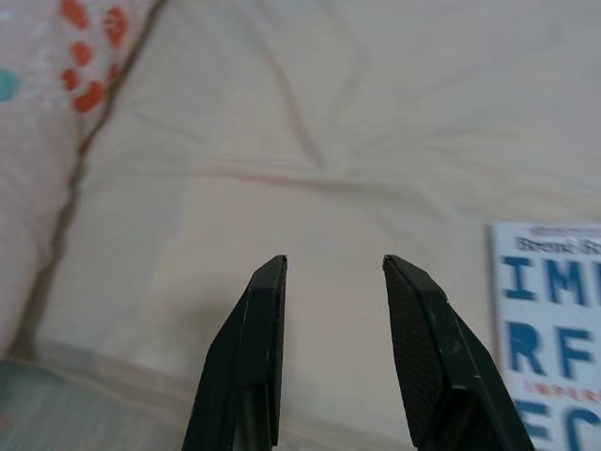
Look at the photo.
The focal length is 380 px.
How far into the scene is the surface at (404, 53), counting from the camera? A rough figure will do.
48 cm or so.
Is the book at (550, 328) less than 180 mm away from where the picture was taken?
No
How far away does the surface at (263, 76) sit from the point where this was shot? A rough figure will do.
It's 47 cm away.
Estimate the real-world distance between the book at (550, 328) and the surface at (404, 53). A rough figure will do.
About 35 cm, straight-line.
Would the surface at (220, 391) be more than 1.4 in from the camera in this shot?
Yes
